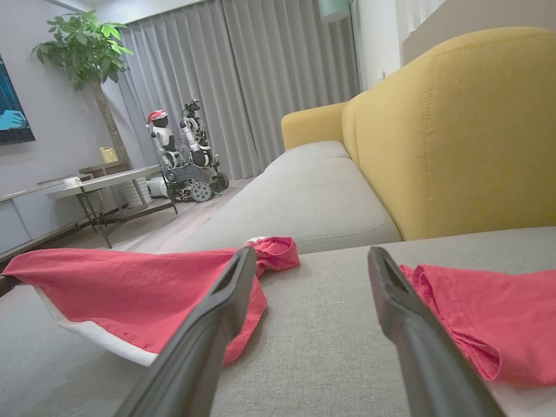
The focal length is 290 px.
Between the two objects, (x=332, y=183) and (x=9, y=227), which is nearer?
(x=332, y=183)

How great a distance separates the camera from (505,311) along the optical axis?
19.9cm

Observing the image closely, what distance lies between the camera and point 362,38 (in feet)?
9.01

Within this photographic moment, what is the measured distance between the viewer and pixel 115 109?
12.076ft

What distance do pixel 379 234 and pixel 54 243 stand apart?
285.7 centimetres

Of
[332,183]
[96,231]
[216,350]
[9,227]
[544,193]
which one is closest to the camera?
[216,350]

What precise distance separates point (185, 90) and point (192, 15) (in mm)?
807

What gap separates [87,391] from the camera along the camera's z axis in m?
0.27

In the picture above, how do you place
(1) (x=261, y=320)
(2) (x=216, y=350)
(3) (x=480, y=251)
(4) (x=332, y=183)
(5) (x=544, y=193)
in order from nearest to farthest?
1. (2) (x=216, y=350)
2. (1) (x=261, y=320)
3. (3) (x=480, y=251)
4. (5) (x=544, y=193)
5. (4) (x=332, y=183)

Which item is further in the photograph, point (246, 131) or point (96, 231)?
point (246, 131)

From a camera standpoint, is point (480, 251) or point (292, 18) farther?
point (292, 18)

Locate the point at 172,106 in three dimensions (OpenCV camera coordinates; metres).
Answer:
(-1.318, -1.272, 3.862)

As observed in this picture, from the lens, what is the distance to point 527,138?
1.489 ft

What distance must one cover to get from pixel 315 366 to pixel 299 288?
12.8cm

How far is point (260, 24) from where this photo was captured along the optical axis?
3436 millimetres

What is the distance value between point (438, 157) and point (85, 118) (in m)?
3.69

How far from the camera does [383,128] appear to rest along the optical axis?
29.89 inches

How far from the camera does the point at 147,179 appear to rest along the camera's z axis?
3.60 m

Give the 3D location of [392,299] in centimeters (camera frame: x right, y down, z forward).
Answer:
(3.4, 2.7, 8.1)

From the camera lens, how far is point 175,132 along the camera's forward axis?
3.92m

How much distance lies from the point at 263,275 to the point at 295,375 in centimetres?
19.4

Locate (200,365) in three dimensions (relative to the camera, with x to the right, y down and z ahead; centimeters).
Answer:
(-1.8, 3.7, 6.7)

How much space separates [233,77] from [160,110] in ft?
3.11
